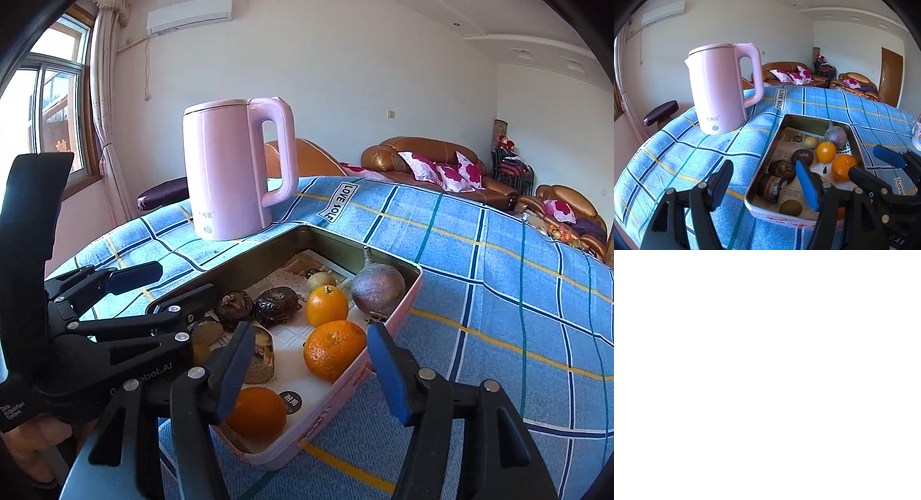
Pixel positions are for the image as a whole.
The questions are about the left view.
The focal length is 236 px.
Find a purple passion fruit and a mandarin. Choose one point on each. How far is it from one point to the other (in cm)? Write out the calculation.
Purple passion fruit: pixel (378, 286), depth ≈ 18.6 cm
Mandarin: pixel (334, 350), depth ≈ 14.3 cm
Difference across the image ≈ 5.4 cm
Depth difference = 18.6 - 14.3 = 4.3 cm
Distance = sqrt(difference across the image^2 + depth difference^2) = sqrt(5.4^2 + 4.3^2) = 6.9 cm
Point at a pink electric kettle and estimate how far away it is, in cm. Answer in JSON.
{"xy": [234, 165], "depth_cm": 30.8}
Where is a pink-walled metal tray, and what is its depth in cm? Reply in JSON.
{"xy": [399, 308], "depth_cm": 15.7}
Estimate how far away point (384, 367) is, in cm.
8.7
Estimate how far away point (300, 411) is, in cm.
13.7
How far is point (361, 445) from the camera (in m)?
0.114
